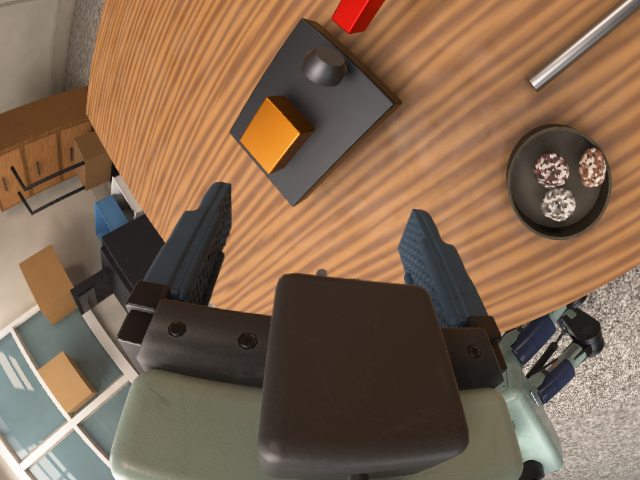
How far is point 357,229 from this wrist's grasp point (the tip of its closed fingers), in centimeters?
19.5

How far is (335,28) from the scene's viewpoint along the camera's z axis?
24.7 centimetres

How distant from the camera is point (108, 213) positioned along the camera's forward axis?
2051 millimetres

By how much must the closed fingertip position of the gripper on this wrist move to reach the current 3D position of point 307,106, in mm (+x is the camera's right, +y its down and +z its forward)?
(-12, -113, 103)

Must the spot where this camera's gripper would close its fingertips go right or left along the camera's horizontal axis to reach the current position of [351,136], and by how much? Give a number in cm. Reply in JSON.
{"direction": "right", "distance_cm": 2.8}

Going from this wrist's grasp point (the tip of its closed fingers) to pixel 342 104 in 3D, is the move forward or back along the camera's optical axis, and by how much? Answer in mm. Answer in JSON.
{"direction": "forward", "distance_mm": 85}

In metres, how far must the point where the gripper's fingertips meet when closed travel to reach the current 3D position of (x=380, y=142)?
0.164

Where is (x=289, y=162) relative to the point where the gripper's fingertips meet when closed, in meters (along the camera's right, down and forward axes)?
(-0.032, -0.068, 0.144)

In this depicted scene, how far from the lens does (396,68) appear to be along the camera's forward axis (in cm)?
24.0

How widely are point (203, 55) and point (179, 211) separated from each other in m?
0.305

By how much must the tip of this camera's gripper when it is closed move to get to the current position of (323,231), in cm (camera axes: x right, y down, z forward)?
(0.4, 0.2, 21.8)

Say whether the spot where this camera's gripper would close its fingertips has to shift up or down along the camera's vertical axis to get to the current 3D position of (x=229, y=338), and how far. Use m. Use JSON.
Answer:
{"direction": "down", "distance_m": 0.035}

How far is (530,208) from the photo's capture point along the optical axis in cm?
22.9

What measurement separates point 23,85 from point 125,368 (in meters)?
3.547

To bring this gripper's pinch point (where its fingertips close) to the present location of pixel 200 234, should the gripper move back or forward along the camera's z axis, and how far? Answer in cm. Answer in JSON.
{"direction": "back", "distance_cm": 4.9}

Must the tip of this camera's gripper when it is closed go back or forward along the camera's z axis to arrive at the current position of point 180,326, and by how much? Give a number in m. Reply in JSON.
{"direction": "back", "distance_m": 0.093}

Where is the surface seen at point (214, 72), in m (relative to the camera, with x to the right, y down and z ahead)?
(-0.144, -0.228, 0.345)

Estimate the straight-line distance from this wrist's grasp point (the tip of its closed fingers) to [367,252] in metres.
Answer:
0.207

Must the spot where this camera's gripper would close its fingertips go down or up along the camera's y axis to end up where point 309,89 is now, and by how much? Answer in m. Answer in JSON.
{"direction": "up", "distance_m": 0.126}

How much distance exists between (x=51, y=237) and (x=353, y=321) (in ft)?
11.024
